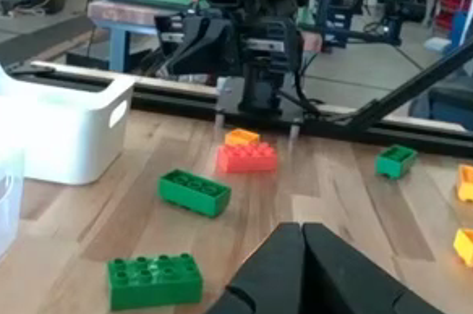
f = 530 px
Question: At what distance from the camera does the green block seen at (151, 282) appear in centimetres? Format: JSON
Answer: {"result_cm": 36.2}

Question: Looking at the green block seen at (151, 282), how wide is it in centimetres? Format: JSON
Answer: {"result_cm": 3.4}

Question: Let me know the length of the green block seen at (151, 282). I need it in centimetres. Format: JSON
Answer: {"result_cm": 6.3}

